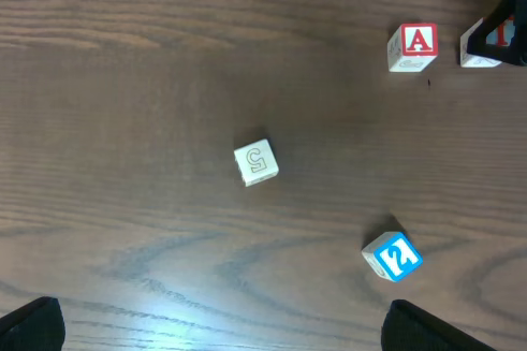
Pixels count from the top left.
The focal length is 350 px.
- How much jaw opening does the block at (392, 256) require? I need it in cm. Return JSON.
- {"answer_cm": 3.6}
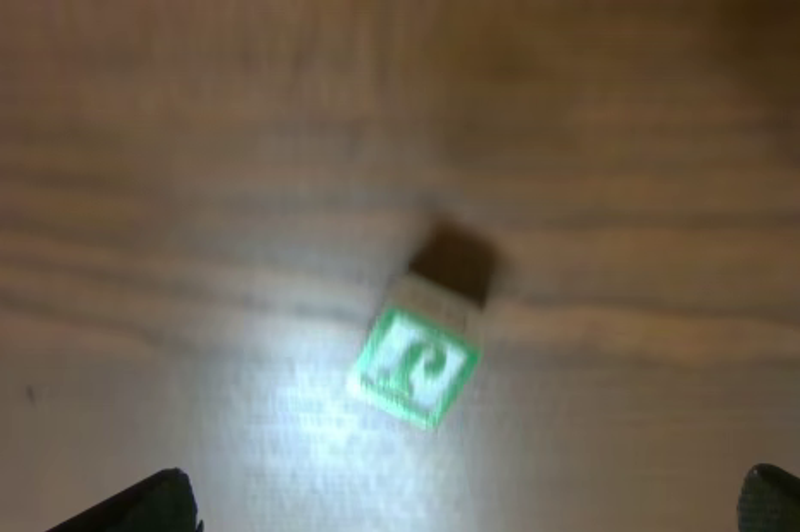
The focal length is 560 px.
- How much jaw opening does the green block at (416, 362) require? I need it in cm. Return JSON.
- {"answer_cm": 2.9}
